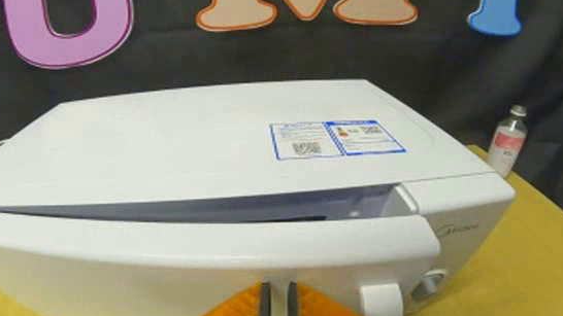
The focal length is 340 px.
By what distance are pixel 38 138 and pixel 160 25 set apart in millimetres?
291

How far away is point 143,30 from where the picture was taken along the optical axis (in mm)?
439

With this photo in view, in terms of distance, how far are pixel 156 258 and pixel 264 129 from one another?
0.138m

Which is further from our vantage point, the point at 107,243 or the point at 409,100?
the point at 409,100

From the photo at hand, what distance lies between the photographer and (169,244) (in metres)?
0.138

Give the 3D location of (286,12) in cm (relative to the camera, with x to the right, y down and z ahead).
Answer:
(0.7, -24.6, 44.7)

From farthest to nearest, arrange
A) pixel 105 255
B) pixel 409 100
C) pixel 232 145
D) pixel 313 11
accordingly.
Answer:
pixel 409 100, pixel 313 11, pixel 232 145, pixel 105 255

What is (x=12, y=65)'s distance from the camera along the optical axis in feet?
1.419

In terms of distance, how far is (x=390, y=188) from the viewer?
181 mm

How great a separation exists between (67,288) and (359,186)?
190 millimetres

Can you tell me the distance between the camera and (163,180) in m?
0.179

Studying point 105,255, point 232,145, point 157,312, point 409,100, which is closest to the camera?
point 105,255

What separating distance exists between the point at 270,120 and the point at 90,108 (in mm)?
195

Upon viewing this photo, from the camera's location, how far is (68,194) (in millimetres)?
165

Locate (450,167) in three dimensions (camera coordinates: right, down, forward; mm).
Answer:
(109, 6, 194)

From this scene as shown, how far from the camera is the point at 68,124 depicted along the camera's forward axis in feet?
0.863

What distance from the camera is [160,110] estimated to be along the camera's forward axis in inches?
11.06

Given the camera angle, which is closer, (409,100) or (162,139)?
(162,139)

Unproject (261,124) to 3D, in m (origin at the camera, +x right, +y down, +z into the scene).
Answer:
(-0.015, -0.030, 0.250)

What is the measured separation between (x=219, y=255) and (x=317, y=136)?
128 mm

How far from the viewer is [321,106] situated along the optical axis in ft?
0.939

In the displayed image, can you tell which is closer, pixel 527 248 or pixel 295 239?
pixel 295 239

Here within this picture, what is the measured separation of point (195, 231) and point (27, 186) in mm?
130
